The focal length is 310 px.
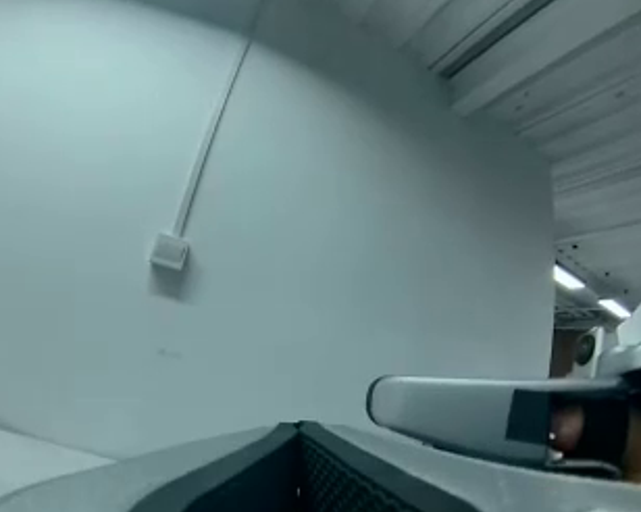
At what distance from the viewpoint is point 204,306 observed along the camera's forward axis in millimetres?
846

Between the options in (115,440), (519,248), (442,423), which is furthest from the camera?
(519,248)

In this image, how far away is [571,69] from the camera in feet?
4.252

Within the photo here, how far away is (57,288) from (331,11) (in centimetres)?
157.8

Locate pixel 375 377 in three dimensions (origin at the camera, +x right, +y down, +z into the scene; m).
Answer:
(0.197, 0.429, 1.056)

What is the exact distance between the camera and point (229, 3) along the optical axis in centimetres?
105.3

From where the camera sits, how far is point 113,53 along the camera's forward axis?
829 millimetres

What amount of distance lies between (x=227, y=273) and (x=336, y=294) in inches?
14.30

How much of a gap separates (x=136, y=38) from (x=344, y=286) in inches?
44.66

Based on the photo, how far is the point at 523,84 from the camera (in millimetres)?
1490

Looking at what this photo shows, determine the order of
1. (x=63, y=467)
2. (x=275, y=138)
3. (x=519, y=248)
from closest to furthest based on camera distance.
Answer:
(x=63, y=467)
(x=275, y=138)
(x=519, y=248)

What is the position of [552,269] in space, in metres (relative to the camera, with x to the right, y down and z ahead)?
(1.480, 0.074, 1.766)

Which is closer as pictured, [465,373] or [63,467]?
[63,467]

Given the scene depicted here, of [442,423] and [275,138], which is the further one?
[275,138]

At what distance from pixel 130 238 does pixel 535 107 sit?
2.175 m

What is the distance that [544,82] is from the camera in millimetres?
1432

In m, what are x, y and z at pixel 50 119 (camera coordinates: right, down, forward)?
(-0.800, -0.422, 0.721)

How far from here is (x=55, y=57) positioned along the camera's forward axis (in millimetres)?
739

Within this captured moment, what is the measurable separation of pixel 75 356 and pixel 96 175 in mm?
508

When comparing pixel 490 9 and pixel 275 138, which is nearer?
pixel 275 138

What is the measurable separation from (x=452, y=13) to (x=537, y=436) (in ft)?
5.674

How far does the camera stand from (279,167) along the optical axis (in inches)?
40.42

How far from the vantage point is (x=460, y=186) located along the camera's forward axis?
1.442m
